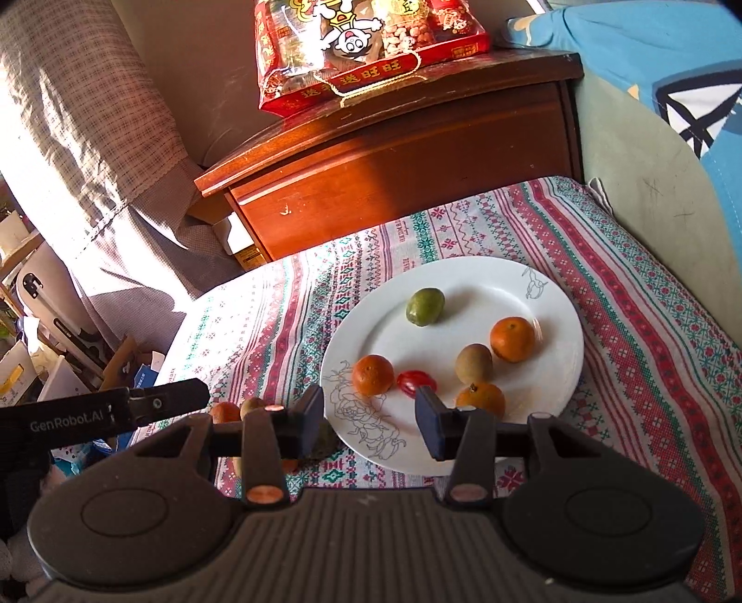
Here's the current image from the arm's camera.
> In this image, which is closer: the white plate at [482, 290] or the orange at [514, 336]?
the orange
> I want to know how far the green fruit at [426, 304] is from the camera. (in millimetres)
274 mm
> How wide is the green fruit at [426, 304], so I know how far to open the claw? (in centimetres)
2.9 cm
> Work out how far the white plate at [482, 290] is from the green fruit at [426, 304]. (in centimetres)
5.6 cm
